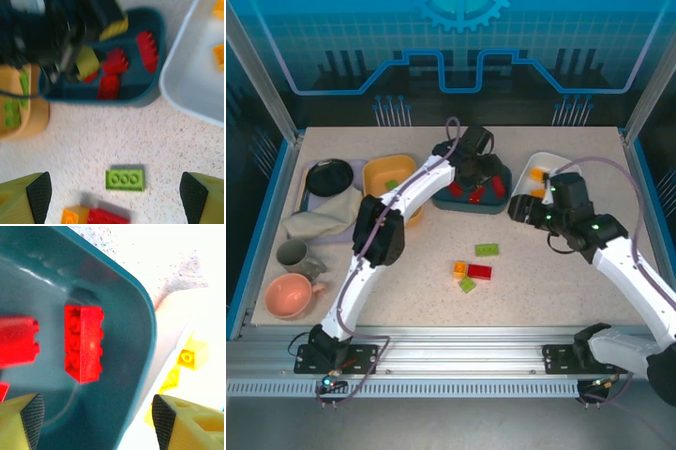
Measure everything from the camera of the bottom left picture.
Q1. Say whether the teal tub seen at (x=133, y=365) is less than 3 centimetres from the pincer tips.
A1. Nope

